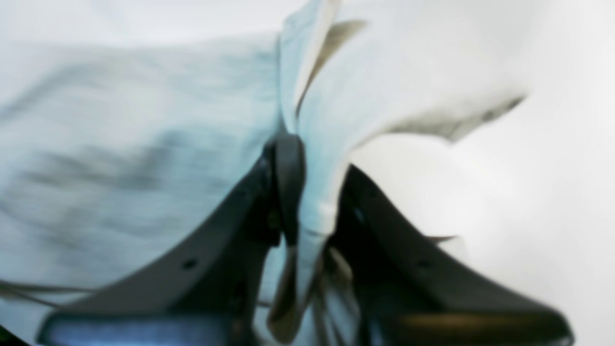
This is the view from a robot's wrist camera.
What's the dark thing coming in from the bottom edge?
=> The gripper's fingers
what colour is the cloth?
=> Pale blue
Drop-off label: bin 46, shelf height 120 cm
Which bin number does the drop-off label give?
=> The label says bin 46.
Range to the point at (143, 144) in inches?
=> Relative to the camera, the point at (143, 144) sits at a depth of 7.3 inches.
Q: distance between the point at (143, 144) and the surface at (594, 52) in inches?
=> Measured point to point, the point at (143, 144) and the surface at (594, 52) are 16.8 inches apart.
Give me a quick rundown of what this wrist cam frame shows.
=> A dark two-fingered gripper comes in from the bottom edge and is pinching a piece of pale fabric, which bunches and folds up at the grip. More of the fabric spreads out to the left over a very bright, whitish surface. The whole view is quite blurry.
